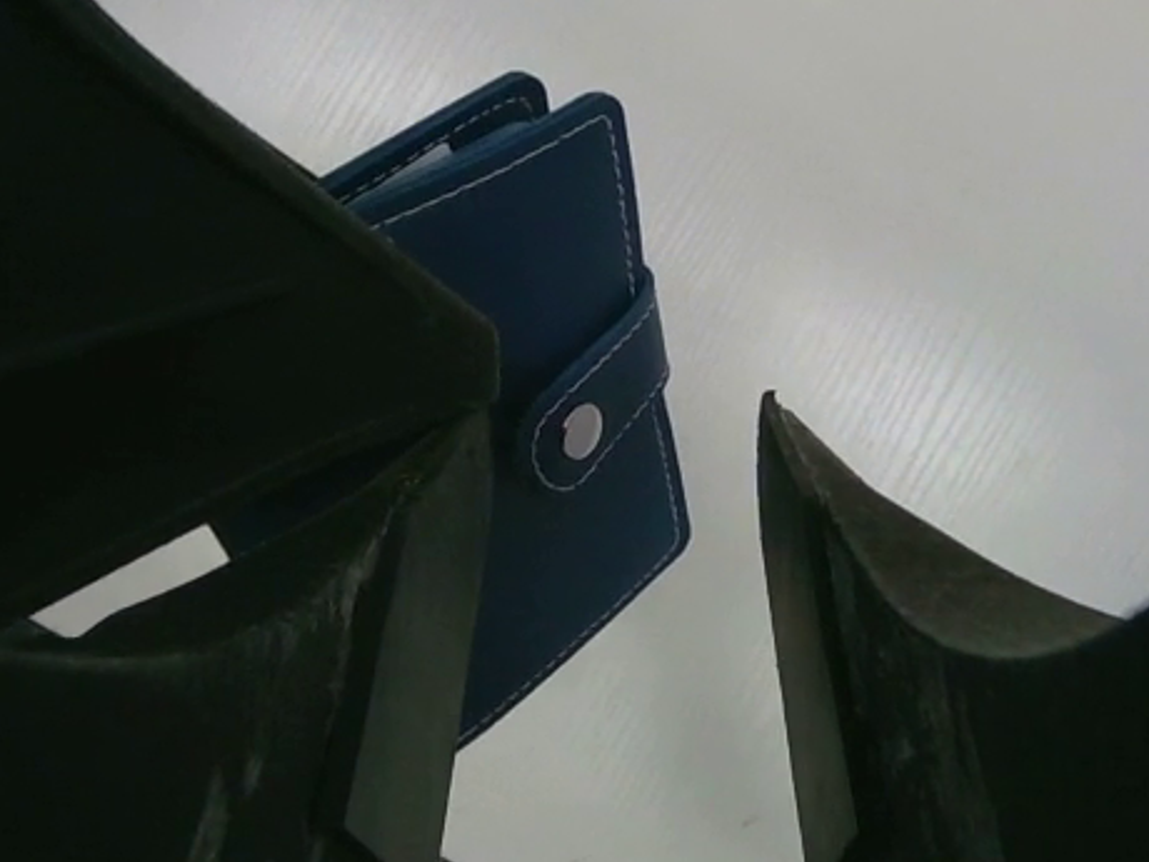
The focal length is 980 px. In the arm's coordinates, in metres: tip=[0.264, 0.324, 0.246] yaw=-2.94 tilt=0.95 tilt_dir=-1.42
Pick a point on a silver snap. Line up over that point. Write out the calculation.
Silver snap: at (585, 423)
Spot straight below the gripper: (617, 426)
Error right in the image ≈ -0.006 m
Error up in the image ≈ 0.001 m
Image right, in the arm's axes = (cos(yaw), sin(yaw)) = (cos(-2.94), sin(-2.94)) = (-0.980, -0.200)
Image up, in the arm's axes = (-sin(yaw), cos(yaw)) = (0.200, -0.980)
Move = error right × image right + error up × image up = -0.006 × (-0.980, -0.200) + 0.001 × (0.200, -0.980) = (0.006, 0.000) m
New position = tip + move = (0.264, 0.324) + (0.006, 0.000) = (0.270, 0.324) m
Length of the move = √(0.006² + 0.000²) = 0.006 m
Lined up to begin with (within 0.02 m)? 0.006 < 0.02, so yes
